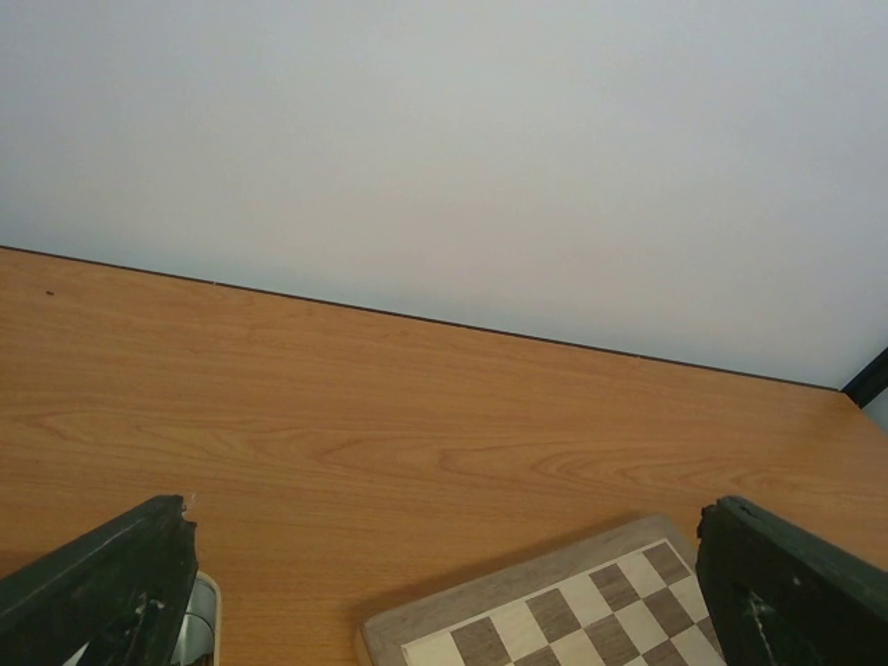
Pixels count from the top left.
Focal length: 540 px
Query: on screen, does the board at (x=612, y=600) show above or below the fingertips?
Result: below
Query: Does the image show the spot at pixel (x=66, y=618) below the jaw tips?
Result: yes
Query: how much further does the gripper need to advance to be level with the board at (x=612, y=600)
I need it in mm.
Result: about 202 millimeters
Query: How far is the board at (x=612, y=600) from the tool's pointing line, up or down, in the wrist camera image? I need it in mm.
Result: down: 264 millimeters
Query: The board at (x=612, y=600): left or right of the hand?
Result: right
